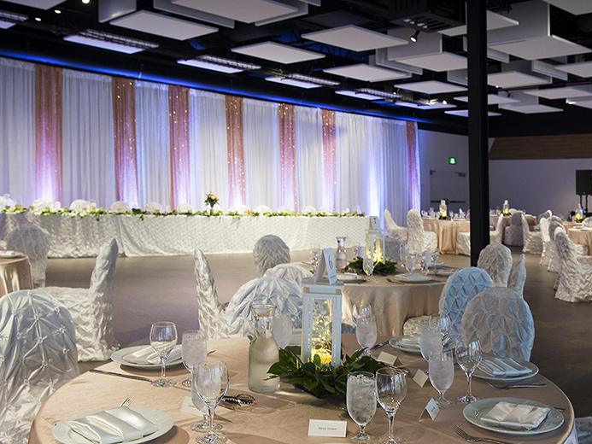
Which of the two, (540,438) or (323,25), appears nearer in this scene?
(540,438)

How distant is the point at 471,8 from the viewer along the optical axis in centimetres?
596

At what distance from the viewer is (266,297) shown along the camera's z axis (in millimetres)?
3077

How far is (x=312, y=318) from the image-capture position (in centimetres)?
180

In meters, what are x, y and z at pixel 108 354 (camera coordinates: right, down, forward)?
(-1.36, 0.98, 4.90)

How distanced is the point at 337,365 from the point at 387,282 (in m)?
2.33

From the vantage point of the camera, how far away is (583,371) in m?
4.34

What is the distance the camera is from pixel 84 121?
42.5 ft

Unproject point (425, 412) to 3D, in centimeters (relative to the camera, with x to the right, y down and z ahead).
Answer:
(34, 50, 163)

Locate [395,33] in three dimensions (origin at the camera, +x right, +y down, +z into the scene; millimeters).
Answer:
(1401, -2637, 8717)

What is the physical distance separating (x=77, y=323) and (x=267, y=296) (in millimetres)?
2363

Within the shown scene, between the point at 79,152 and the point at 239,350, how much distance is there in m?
11.4

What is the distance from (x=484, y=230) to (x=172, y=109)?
9480 mm

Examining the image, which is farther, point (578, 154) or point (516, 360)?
point (578, 154)

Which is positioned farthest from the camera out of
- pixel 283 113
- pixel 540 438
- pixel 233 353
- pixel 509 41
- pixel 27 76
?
pixel 283 113

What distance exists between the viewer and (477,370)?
6.35 ft

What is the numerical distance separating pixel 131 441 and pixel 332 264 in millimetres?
682

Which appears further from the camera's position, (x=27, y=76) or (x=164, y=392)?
(x=27, y=76)

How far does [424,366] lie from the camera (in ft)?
6.84

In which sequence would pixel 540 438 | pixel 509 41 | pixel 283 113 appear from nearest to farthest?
pixel 540 438 → pixel 509 41 → pixel 283 113

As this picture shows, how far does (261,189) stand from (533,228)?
648 centimetres

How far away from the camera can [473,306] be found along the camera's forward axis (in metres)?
2.66

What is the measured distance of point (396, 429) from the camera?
1.51m
